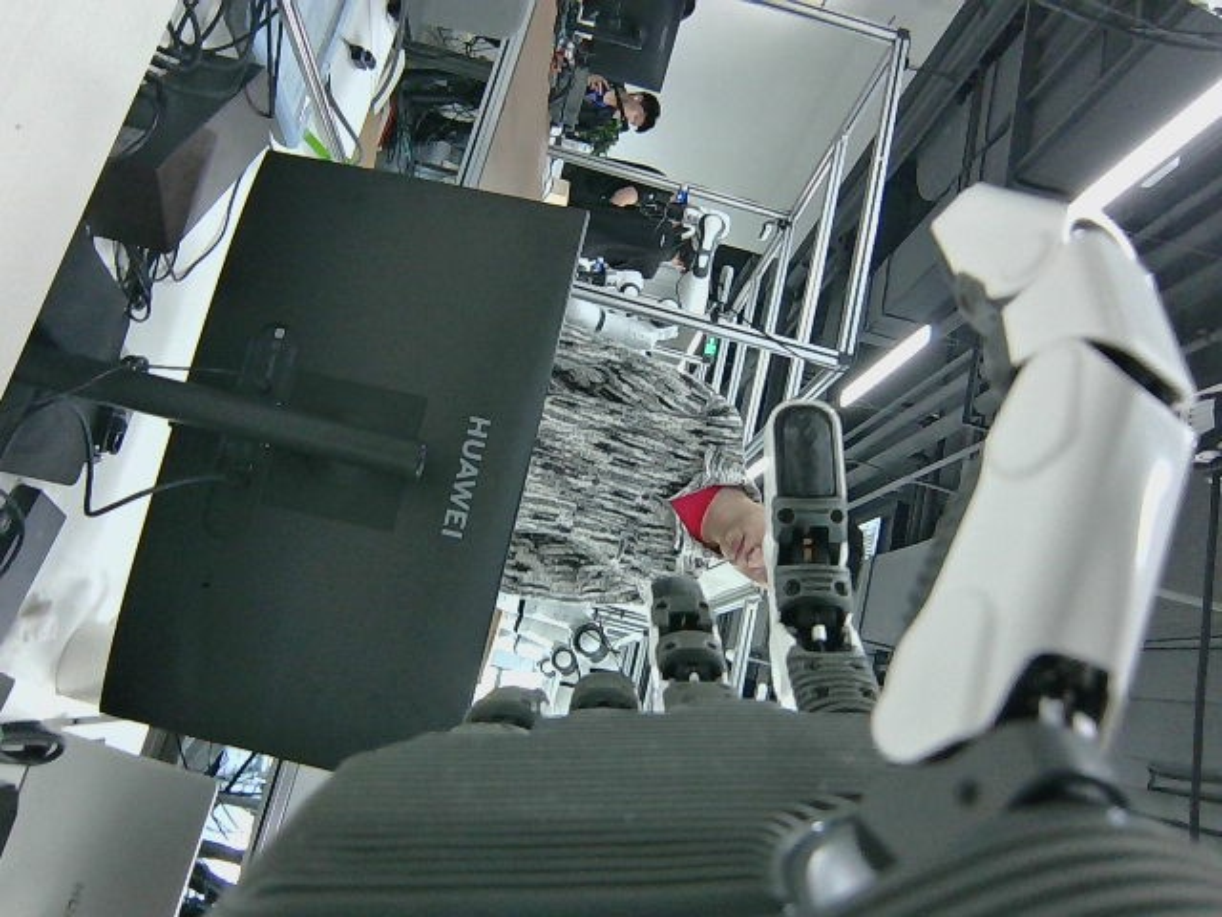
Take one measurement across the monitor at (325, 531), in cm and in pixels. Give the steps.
Real size ≈ 52.3 cm
Edge pixels: (272, 753), (411, 180)
Apparent size = √((411 − 272)² + (753 − 180)²) = 590 px
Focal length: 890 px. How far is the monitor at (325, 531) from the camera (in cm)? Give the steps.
Distance = focal length × real size ÷ apparent size = 890 × 52.3 ÷ 590 = 78.9 cm
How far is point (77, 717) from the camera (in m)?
0.956
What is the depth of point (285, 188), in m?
0.829
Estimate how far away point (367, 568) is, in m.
0.760
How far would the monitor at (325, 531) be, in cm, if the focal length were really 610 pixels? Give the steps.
Distance = focal length × real size ÷ apparent size = 610 × 52.3 ÷ 590 = 54.1 cm
